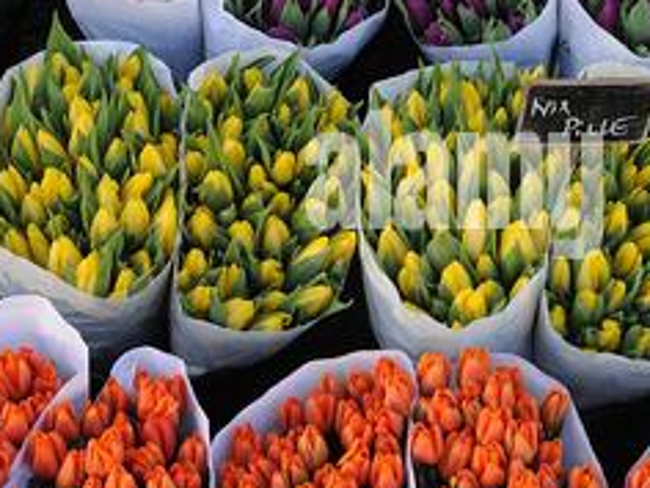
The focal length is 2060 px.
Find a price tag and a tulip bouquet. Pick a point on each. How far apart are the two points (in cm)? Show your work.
Price tag: at (590, 111), depth ≈ 218.1 cm
Tulip bouquet: at (78, 175), depth ≈ 216.8 cm
Offset in the image plane ≈ 54.5 cm
Depth offset = 218.1 - 216.8 = 1.3 cm
Distance = sqrt(offset in the image plane^2 + depth offset^2) = sqrt(54.5^2 + 1.3^2) = 54.5 cm
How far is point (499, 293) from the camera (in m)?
2.155
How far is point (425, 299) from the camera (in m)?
2.177
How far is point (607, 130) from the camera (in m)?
2.198
